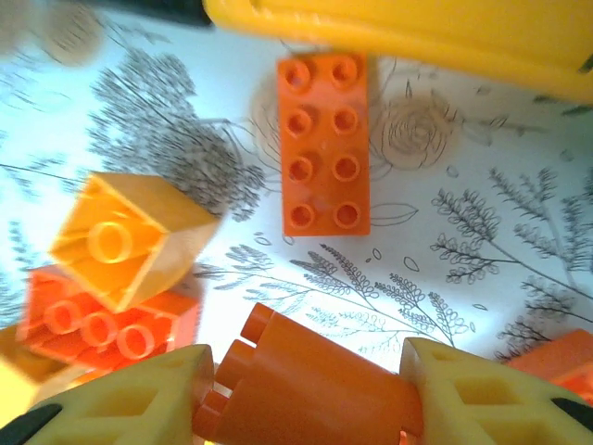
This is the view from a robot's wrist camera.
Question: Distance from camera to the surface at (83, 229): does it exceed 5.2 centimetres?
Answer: yes

